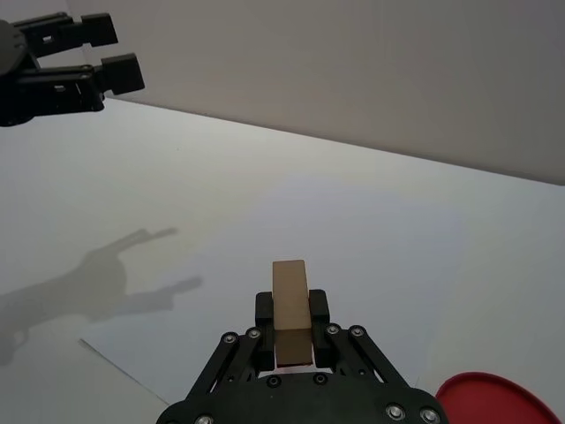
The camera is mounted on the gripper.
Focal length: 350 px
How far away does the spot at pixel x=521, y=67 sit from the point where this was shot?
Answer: In camera coordinates, the spot at pixel x=521, y=67 has a depth of 367 mm.
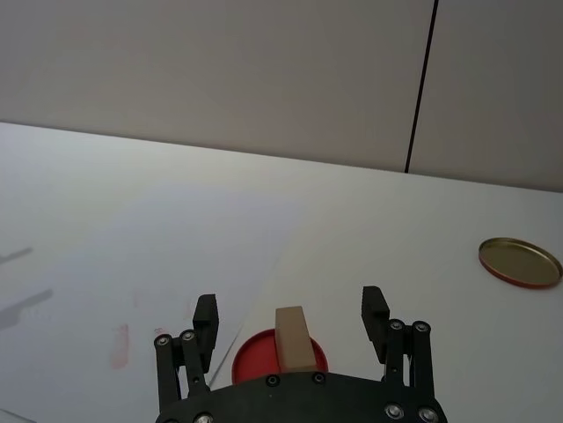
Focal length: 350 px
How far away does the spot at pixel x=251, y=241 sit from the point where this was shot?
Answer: In camera coordinates, the spot at pixel x=251, y=241 has a depth of 363 mm.
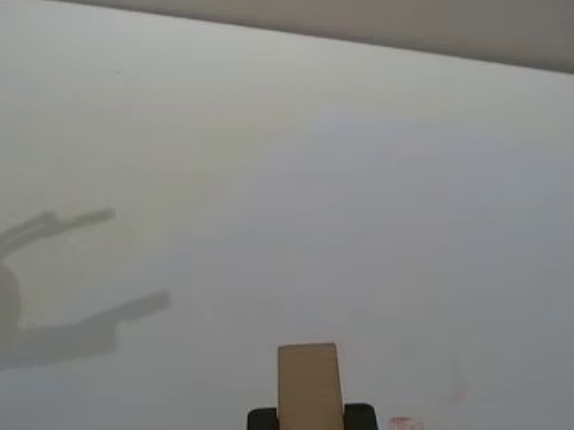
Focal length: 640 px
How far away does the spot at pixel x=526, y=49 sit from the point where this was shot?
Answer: In camera coordinates, the spot at pixel x=526, y=49 has a depth of 460 mm.
